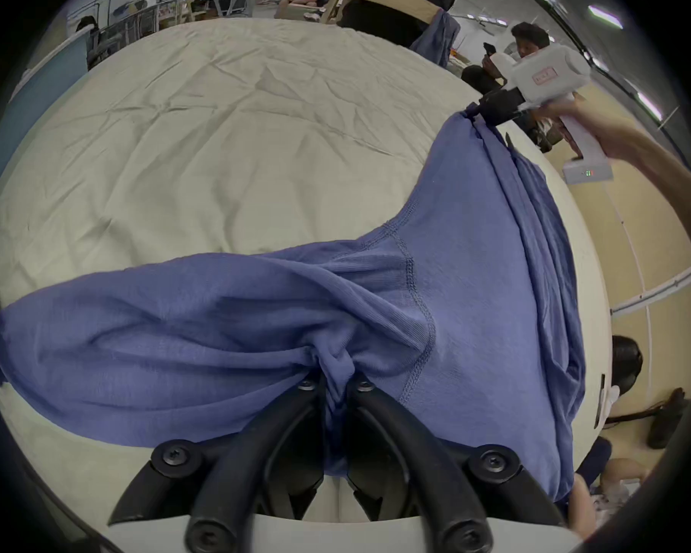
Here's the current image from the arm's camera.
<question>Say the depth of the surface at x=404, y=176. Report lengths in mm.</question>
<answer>146</answer>
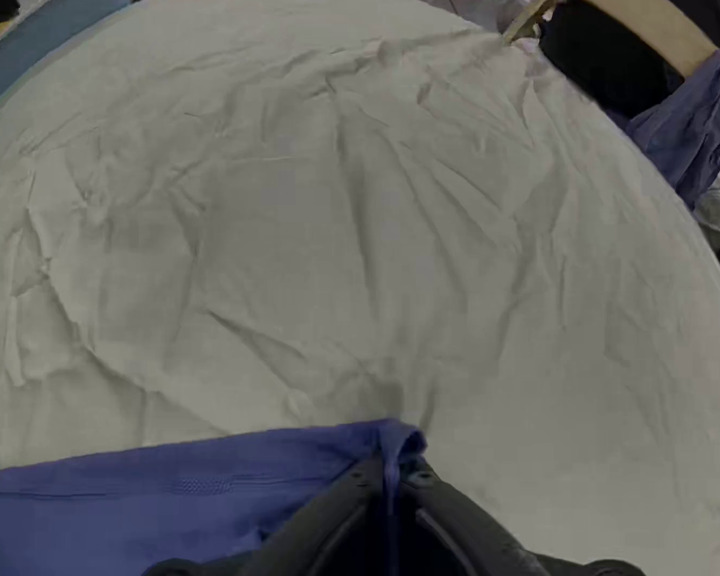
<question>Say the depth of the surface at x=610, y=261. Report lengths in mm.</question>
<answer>169</answer>
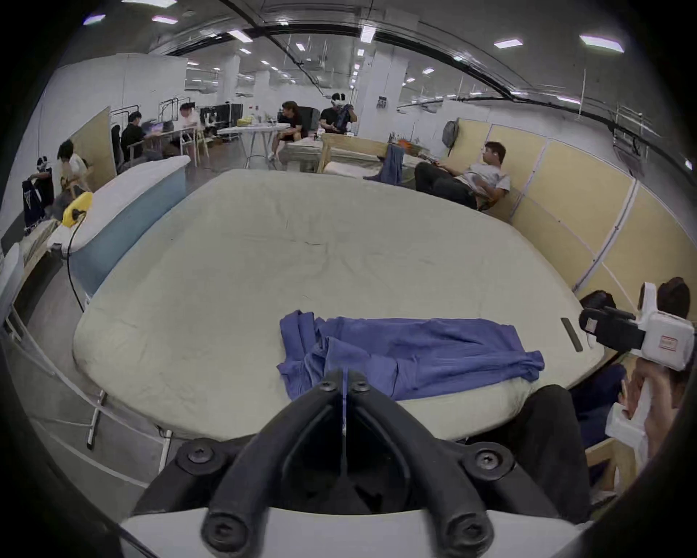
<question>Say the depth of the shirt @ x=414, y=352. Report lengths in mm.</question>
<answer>333</answer>
